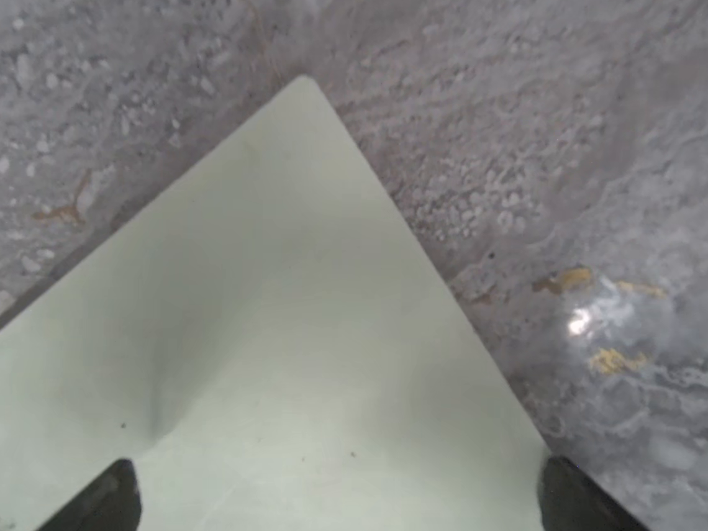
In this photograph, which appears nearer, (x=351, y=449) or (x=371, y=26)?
(x=371, y=26)

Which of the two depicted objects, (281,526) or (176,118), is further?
(281,526)

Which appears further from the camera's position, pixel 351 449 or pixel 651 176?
pixel 351 449

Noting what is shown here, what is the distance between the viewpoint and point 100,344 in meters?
0.104

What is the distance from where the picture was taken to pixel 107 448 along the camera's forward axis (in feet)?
0.364

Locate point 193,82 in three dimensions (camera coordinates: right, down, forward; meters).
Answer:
(-0.034, -0.037, 0.087)

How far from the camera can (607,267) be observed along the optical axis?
0.088 meters

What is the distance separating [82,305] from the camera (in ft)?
0.334

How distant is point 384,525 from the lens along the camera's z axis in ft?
0.356

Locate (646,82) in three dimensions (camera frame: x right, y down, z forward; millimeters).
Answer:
(55, -32, 79)

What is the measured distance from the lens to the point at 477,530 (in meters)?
0.106

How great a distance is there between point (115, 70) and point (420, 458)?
0.108m

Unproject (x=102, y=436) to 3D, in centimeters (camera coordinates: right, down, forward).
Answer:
(-6.6, 4.2, 11.0)

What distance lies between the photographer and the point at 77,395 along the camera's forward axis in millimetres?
108

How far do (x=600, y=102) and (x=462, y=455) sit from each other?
3.05 inches

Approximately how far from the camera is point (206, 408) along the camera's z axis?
105 millimetres

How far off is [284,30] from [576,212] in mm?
69

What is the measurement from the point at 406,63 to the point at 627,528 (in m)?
0.089

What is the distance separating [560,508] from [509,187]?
0.066m

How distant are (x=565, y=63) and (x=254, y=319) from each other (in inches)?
3.24

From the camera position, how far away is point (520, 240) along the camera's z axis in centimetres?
8.8
